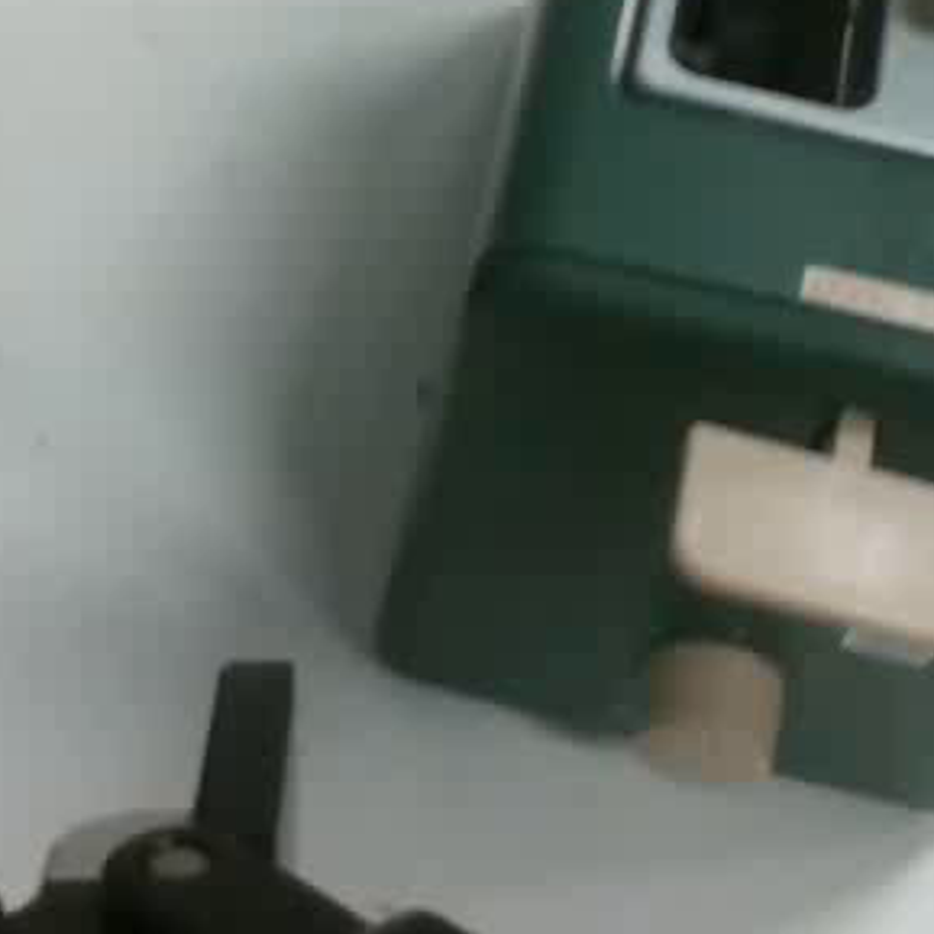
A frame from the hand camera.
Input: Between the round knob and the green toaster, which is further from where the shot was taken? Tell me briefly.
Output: It would be the round knob.
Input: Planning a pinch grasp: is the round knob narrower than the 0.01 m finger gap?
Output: Nope
